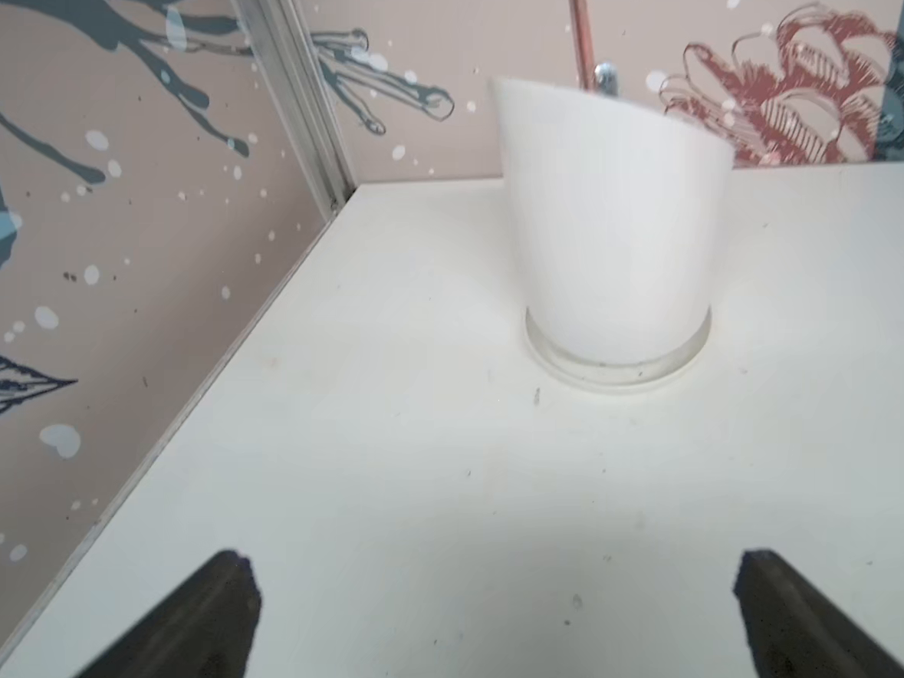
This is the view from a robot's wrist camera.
<question>Is the white cup near x=616, y=227 located on the left relative to the gripper in this image? Format: JSON</question>
<answer>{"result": false}</answer>
<question>How far must I push the gripper forward so the fingertips line up with the white cup near x=616, y=227, in cm? Format: JSON</question>
<answer>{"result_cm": 14.8}</answer>
